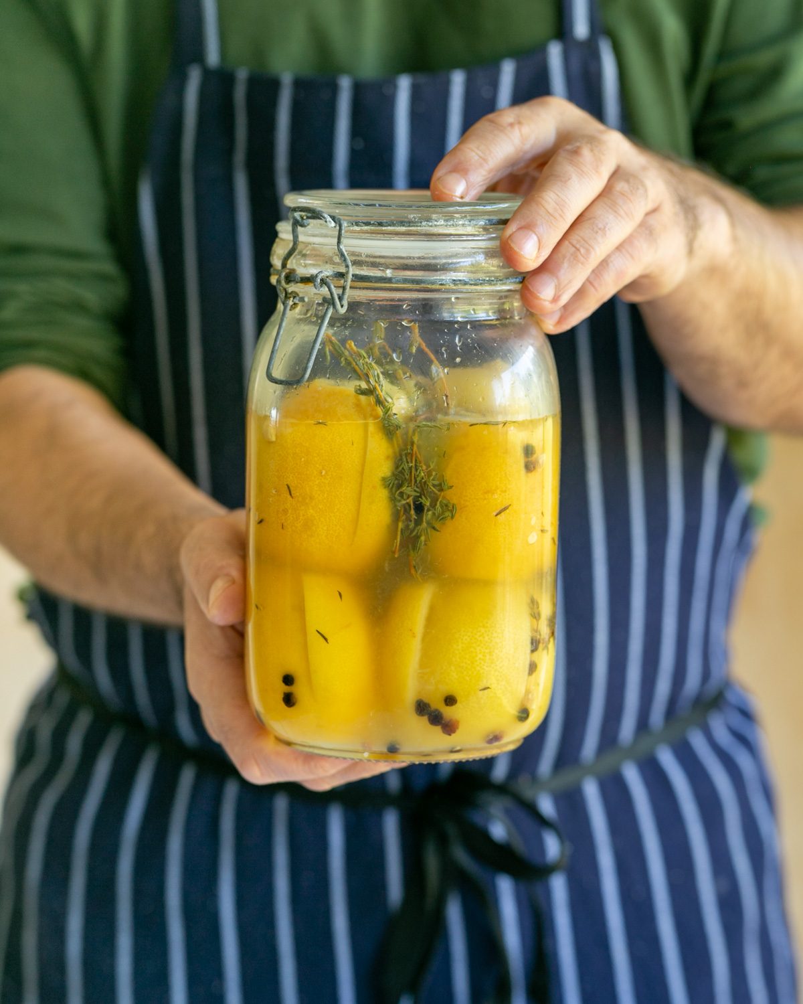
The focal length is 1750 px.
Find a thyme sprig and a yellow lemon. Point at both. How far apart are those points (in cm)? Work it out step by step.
Thyme sprig: at (409, 462), depth ≈ 60.8 cm
Yellow lemon: at (321, 480), depth ≈ 61.6 cm
Gap in the image plane ≈ 3.1 cm
Depth gap = 61.6 − 60.8 = 0.8 cm
Distance = √(gap in the image plane² + depth gap²) = √(3.1² + 0.8²) = 3.2 cm
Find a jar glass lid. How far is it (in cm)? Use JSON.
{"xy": [407, 209], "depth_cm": 60.8}
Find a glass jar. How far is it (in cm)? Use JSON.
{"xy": [399, 484], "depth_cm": 60.8}
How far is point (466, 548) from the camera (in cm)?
61.8
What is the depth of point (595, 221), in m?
0.614
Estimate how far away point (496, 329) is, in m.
0.640
